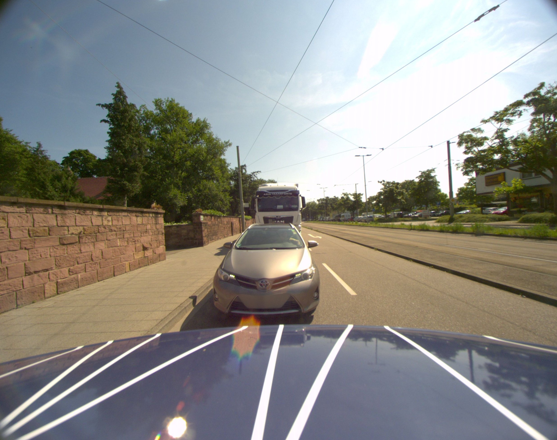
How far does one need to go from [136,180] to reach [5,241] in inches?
484

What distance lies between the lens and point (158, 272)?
6767 millimetres

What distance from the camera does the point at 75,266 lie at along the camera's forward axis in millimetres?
4669

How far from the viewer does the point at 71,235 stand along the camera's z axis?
463 cm

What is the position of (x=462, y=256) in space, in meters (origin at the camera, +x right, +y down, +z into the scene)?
(6.63, 1.33, 7.24)

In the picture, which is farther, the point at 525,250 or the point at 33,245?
the point at 525,250

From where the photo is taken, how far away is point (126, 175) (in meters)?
14.1

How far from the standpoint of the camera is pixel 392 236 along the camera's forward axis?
49.0 feet

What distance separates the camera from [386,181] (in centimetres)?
4551

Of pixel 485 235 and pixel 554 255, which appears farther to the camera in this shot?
pixel 485 235

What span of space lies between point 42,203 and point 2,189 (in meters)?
16.3

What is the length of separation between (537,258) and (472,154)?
68.7 ft

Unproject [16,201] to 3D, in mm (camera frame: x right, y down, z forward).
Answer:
(-32570, -2264, 25992)

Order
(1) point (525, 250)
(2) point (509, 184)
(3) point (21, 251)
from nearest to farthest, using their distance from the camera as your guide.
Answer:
(3) point (21, 251)
(1) point (525, 250)
(2) point (509, 184)

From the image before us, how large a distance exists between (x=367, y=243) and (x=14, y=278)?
42.3ft

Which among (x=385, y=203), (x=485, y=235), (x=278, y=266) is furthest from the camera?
(x=385, y=203)

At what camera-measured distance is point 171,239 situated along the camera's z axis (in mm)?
12906

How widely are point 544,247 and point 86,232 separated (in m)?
15.4

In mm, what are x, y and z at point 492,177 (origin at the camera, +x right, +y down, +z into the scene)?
(28664, -5663, 26942)

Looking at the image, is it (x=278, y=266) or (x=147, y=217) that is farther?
(x=147, y=217)

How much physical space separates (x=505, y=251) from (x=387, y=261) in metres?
4.49

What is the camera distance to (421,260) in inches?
280

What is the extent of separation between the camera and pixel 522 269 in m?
5.29
